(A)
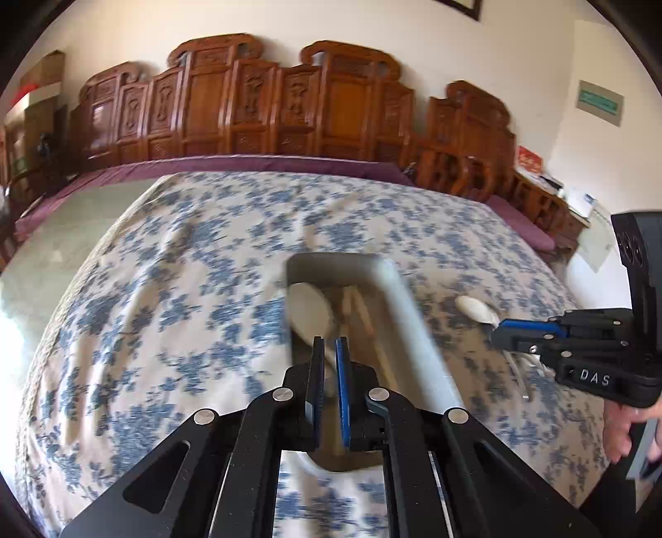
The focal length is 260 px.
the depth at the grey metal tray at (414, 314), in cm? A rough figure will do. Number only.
23
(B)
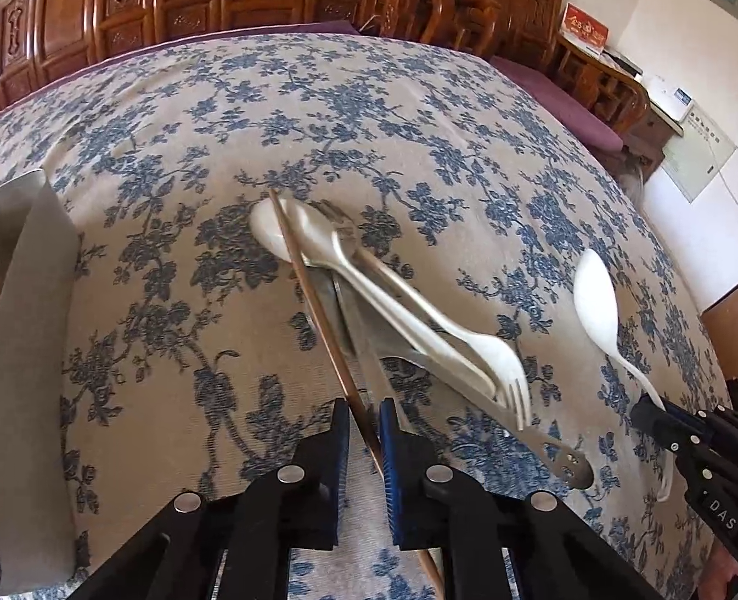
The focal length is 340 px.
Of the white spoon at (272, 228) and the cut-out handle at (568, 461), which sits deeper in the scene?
white spoon
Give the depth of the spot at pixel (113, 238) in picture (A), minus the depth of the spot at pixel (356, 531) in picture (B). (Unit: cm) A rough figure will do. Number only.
21
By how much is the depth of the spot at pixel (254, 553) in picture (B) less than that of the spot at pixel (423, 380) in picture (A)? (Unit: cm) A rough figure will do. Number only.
16
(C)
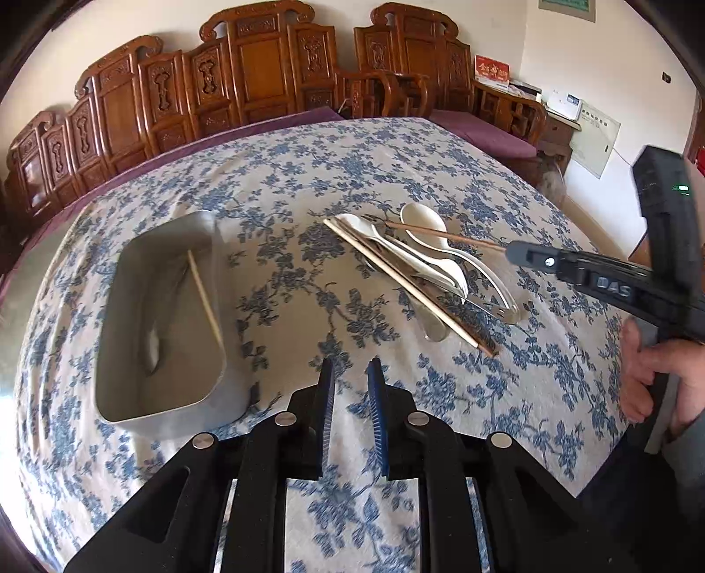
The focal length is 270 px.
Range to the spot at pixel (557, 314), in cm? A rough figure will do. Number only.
23
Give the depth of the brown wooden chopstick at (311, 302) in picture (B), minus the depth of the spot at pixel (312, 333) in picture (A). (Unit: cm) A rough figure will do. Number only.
-8
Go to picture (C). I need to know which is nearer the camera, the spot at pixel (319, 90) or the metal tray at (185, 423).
metal tray at (185, 423)
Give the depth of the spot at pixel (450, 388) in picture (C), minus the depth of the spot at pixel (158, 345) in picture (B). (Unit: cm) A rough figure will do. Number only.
6
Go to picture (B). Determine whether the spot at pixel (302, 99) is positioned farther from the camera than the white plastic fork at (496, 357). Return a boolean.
true
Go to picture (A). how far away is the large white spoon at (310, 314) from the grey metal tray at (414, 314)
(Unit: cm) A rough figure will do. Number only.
10
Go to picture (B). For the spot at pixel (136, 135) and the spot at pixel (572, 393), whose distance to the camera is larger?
spot at pixel (136, 135)
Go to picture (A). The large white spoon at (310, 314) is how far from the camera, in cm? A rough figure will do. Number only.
24
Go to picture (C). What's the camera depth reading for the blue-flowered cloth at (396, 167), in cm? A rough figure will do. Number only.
41
